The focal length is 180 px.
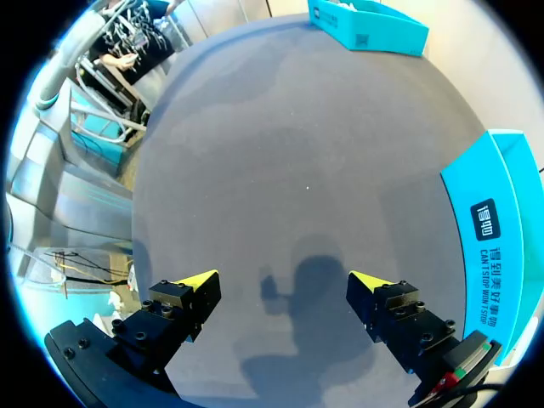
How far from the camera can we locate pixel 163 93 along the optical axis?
0.427m

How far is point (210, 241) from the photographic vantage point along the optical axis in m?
0.263

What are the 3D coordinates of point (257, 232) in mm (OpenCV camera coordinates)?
(-39, 34, 254)

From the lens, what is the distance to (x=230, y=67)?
1.240 feet

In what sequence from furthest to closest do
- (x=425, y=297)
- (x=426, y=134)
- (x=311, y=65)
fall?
(x=311, y=65) > (x=426, y=134) > (x=425, y=297)

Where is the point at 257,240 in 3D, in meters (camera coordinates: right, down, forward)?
(-0.037, 0.044, 0.251)

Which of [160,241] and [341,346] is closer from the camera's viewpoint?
[341,346]

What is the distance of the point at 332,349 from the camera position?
7.62 inches

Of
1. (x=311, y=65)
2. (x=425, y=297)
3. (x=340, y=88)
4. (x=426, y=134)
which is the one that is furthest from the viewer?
(x=311, y=65)

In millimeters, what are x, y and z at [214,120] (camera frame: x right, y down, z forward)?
(-147, -188, 325)

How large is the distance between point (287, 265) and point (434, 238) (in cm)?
23.4

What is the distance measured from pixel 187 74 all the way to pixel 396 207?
72.1cm

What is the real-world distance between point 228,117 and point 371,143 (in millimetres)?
276

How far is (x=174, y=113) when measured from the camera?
36.8 cm

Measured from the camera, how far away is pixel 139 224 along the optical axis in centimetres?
30.3

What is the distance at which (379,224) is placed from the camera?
0.226m

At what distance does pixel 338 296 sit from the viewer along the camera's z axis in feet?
0.702

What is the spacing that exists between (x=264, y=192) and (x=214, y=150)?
0.446 ft

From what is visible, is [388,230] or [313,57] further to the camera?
[313,57]

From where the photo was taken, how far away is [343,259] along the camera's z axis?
0.224 metres

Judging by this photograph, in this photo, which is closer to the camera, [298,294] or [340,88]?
[298,294]

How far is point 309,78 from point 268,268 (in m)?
0.383

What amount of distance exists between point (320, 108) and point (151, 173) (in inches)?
15.44
